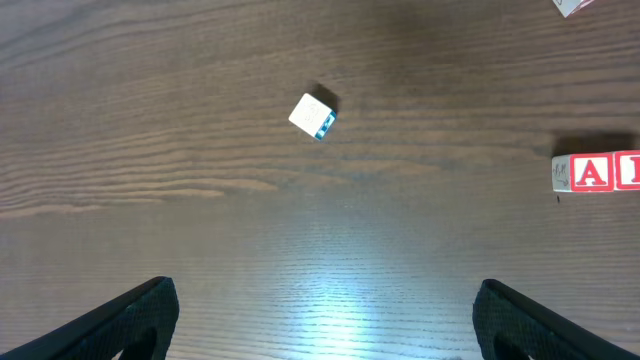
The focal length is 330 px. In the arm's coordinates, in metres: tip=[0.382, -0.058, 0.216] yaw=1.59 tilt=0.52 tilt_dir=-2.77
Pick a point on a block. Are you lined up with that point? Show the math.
Block: pixel (312, 116)
Going straight down, the gripper lands at: (365, 223)
Offset right in the image: about -0.047 m
Offset up in the image: about 0.099 m
Image right, in the arm's axes = (cos(yaw), sin(yaw)) = (cos(1.59), sin(1.59)) = (-0.019, 1.000)
Image up, in the arm's axes = (-sin(yaw), cos(yaw)) = (-1.000, -0.019)
Move = offset right * image right + offset up * image up = -0.047 * (-0.019, 1.000) + 0.099 * (-1.000, -0.019) = (-0.098, -0.049) m
New position = tip + move = (0.382, -0.058) + (-0.098, -0.049) = (0.284, -0.107) m
Length of the move = sqrt((-0.098)^2 + (-0.049)^2) = 0.110 m
Lined up (within 0.02 m)? 0.110 >= 0.02, so no
